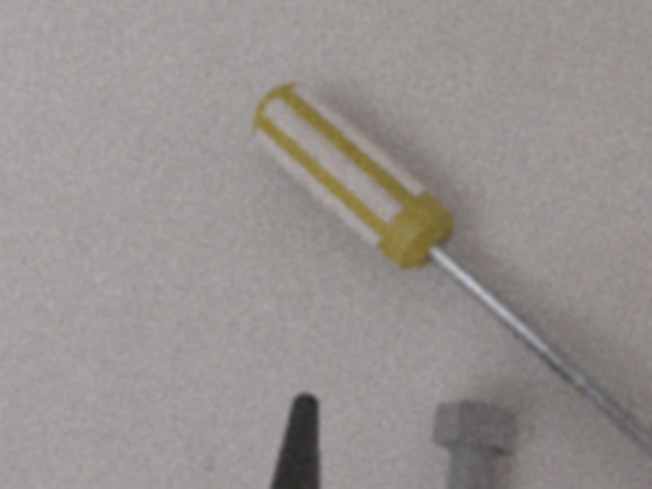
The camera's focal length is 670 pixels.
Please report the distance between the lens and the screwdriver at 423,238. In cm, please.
Roughly 15.0 cm
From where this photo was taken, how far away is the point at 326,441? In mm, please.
Roughly 151 mm
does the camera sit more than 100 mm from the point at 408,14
Yes
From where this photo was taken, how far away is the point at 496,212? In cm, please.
Roughly 17.1 cm
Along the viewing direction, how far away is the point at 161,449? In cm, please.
Roughly 15.3 cm
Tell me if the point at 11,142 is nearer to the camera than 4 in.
No
